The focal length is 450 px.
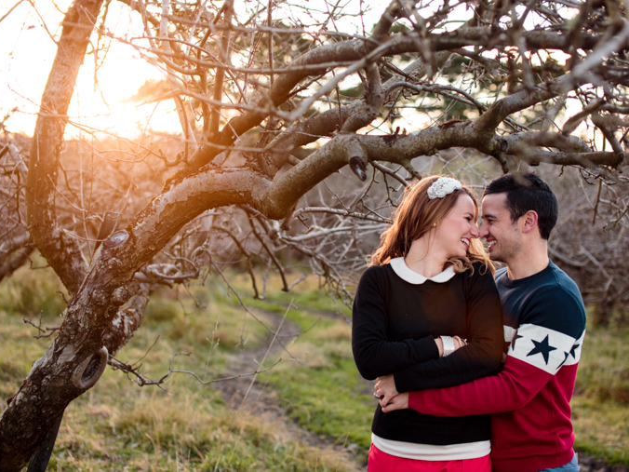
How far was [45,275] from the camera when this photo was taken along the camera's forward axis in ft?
31.9

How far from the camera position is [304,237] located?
3678 mm

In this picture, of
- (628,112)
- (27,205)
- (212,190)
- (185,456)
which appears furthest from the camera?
(185,456)

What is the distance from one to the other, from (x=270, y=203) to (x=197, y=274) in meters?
1.72

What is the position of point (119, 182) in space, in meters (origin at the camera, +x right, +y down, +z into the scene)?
(-2.01, -0.56, 4.69)

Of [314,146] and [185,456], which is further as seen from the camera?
[314,146]

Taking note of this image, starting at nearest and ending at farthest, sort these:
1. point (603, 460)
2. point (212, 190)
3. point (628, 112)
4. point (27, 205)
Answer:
point (628, 112), point (212, 190), point (27, 205), point (603, 460)

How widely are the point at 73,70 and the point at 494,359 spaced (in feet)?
8.94

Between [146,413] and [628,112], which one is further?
[146,413]

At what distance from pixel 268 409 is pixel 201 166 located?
5.21 m

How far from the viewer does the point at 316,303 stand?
1495 centimetres

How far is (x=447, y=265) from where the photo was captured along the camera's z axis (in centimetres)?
189

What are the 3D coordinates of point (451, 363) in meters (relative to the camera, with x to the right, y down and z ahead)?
(0.51, 0.47, 1.66)

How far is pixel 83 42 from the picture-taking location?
2628mm

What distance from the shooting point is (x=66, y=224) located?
5354 millimetres

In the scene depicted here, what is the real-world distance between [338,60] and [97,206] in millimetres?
3512

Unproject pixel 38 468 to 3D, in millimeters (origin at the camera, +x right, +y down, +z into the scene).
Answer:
(-1636, 1381, 2712)

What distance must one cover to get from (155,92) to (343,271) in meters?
2.57

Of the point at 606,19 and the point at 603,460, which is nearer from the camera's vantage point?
the point at 606,19

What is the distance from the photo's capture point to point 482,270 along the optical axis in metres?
1.87

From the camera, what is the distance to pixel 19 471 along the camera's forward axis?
98.8 inches

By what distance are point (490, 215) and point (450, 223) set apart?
0.91 ft

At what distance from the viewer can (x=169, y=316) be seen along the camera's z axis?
10218mm
